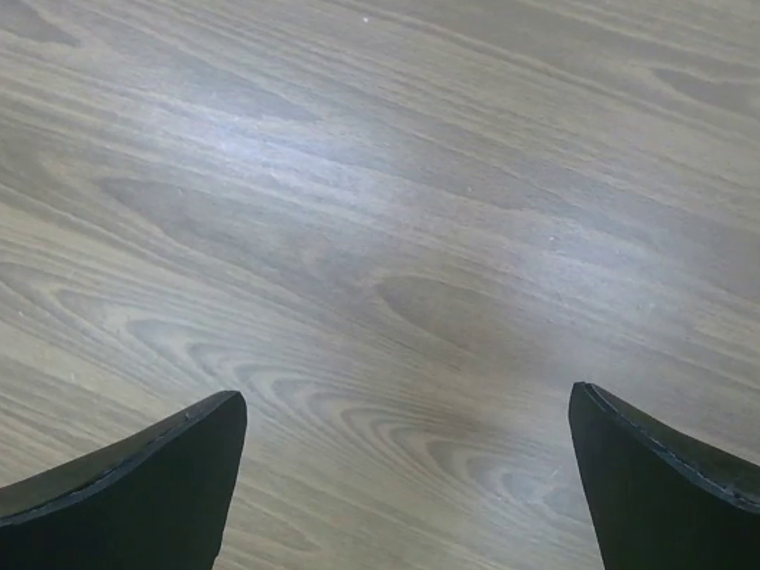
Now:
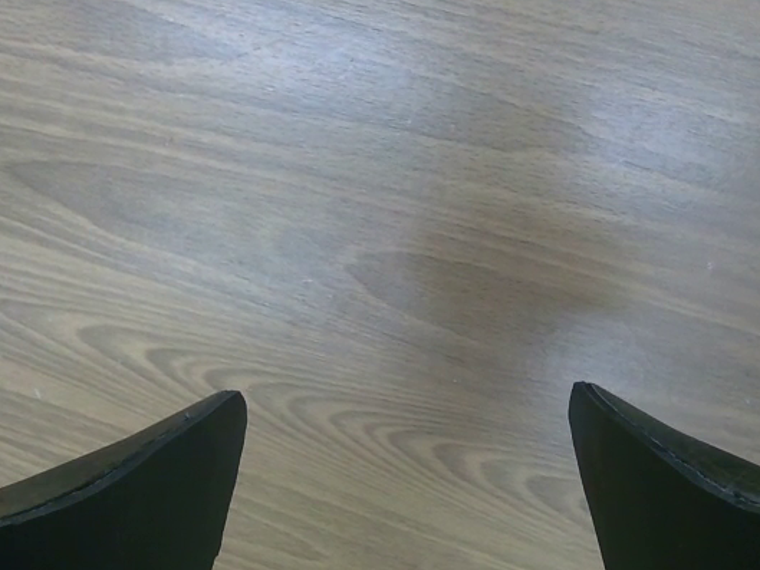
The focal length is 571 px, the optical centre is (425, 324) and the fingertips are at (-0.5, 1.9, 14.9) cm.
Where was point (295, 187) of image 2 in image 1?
[342, 219]
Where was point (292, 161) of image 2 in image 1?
[342, 200]
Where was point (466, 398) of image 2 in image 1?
[459, 401]
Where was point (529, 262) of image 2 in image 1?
[518, 292]
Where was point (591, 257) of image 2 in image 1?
[564, 293]
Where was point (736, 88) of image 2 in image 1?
[668, 182]
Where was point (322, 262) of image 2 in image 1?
[355, 280]
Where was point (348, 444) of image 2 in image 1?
[353, 438]
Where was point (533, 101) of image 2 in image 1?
[529, 175]
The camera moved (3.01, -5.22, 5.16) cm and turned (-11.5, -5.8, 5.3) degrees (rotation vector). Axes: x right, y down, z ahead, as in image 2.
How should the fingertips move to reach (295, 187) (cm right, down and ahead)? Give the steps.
Match in image 1: (342, 219)
Lens distortion: small
Without the rotation = (342, 219) rotated by (11.5, 5.8, -5.3) degrees = (382, 102)
Parallax in x = 382 − 295 = 87 px
Pixels from centre = 382 − 425 = -43 px
Depth = (focal length × move right − pixels from centre × move ahead) ÷ parallax = (571 × 3.01 − (-43) × 5.16) ÷ 87 = (1718.71 − (-221.88)) ÷ 87 = 1940.59 ÷ 87 = 22.3 cm
Right of the camera = (x − centre x) × depth ÷ focal length = (295 − 425) × 22.3 ÷ 571 = -5.1 cm
Down from the camera = (y − centre y) × depth ÷ focal length = (187 − 324) × 22.3 ÷ 571 = -5.4 cm
Offset = (right, down, depth) − fingertips = (-5.1, -5.4, 22.3) − (-0.5, 1.9, 14.9) = (-4.6, -7.3, 7.4) cm
Between the fingers? no
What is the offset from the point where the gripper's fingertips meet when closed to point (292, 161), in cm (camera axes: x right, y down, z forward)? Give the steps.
Match in image 1: (342, 200)
Lens distortion: small
Without the rotation = (342, 200) rotated by (11.5, 5.8, -5.3) degrees = (380, 81)
Parallax in x = 380 − 292 = 88 px
Pixels from centre = 380 − 425 = -45 px
Depth = (focal length × move right − pixels from centre × move ahead) ÷ parallax = (571 × 3.01 − (-45) × 5.16) ÷ 88 = (1718.71 − (-232.2)) ÷ 88 = 1950.91 ÷ 88 = 22.2 cm
Right of the camera = (x − centre x) × depth ÷ focal length = (292 − 425) × 22.2 ÷ 571 = -5.2 cm
Down from the camera = (y − centre y) × depth ÷ focal length = (161 − 324) × 22.2 ÷ 571 = -6.3 cm
Offset = (right, down, depth) − fingertips = (-5.2, -6.3, 22.2) − (-0.5, 1.9, 14.9) = (-4.7, -8.2, 7.3) cm
Between the fingers? no
